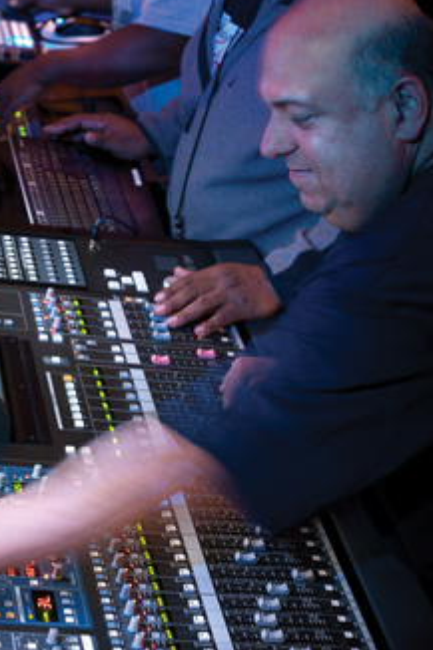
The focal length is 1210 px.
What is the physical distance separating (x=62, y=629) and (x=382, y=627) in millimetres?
377

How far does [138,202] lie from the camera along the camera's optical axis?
2.66 m

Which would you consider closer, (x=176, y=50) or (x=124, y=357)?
(x=124, y=357)

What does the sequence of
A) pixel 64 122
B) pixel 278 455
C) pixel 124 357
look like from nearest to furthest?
pixel 278 455 → pixel 124 357 → pixel 64 122

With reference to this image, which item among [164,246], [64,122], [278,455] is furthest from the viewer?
[64,122]

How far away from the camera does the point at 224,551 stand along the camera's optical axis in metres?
1.53

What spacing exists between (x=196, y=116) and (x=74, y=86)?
2.62ft

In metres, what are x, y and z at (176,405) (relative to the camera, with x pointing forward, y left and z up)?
(1.78, 0.06, -0.12)

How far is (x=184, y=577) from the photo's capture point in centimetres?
148

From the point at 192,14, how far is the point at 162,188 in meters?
0.60

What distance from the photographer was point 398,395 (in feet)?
4.66

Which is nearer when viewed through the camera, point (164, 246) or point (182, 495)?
point (182, 495)

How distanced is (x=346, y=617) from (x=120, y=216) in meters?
1.27

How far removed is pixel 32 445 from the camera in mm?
1645

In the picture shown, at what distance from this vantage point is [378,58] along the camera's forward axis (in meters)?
1.46

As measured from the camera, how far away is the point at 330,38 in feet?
4.84

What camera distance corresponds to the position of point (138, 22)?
322cm

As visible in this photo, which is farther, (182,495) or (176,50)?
(176,50)

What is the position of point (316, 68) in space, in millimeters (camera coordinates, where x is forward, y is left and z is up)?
(1482, -123, 316)

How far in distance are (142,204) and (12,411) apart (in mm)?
1040

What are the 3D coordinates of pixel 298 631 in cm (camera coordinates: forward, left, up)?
(144, -9, -36)

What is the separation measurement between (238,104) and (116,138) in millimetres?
465

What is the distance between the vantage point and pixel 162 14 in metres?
3.21
